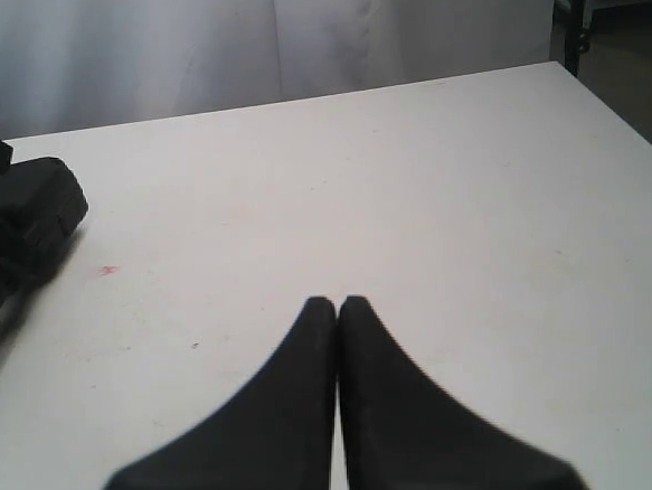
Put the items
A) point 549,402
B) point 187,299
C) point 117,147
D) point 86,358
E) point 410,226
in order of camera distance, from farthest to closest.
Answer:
point 117,147
point 410,226
point 187,299
point 86,358
point 549,402

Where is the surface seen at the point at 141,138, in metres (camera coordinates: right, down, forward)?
(-0.213, -0.123, 0.633)

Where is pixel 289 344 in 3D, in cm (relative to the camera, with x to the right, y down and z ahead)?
(-0.6, 1.7, 9.4)

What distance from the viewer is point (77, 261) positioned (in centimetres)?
46.3

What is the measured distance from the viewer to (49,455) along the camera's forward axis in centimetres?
32.0

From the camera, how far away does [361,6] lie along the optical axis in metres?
0.739

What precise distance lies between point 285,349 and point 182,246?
1.264 ft

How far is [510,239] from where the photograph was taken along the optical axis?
41.5cm

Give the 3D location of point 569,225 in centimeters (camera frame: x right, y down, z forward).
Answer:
(18.5, -1.5, 42.0)

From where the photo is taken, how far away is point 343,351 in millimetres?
99

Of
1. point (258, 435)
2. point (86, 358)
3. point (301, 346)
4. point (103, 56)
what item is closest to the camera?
point (258, 435)

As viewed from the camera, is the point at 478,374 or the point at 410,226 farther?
the point at 410,226

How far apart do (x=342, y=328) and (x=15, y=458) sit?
302 millimetres

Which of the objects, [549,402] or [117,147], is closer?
[549,402]

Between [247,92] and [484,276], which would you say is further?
[247,92]

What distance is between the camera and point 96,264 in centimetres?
45.5

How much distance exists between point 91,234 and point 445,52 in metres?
0.549

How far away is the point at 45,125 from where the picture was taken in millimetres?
839

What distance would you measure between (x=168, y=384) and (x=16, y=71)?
657mm

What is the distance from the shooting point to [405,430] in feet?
0.221

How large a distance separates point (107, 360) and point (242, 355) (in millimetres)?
91

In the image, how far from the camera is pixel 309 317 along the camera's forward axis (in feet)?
0.346

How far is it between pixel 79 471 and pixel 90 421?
0.105 ft
